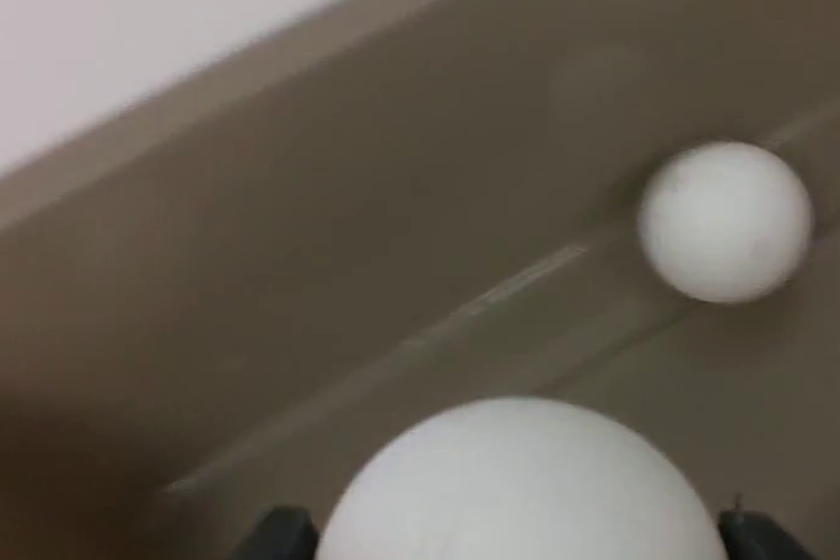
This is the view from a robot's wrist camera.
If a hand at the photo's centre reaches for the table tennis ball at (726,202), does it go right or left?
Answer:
Right.
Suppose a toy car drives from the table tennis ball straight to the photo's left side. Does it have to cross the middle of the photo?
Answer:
Yes.
